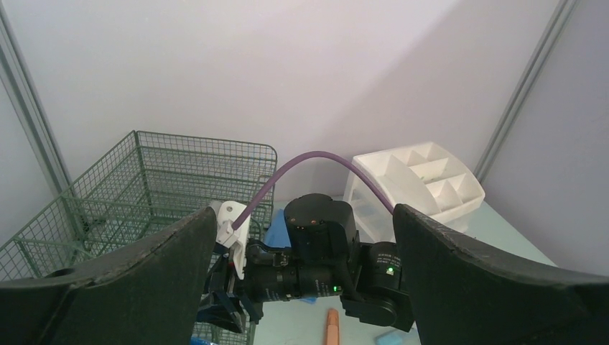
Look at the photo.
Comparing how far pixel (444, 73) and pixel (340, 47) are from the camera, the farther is pixel (444, 73).
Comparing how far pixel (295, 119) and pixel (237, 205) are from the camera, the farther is pixel (295, 119).
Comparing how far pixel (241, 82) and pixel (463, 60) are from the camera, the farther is pixel (463, 60).
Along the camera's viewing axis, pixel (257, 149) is 76.6 cm out.
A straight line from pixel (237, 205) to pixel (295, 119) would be 45.4 cm long.
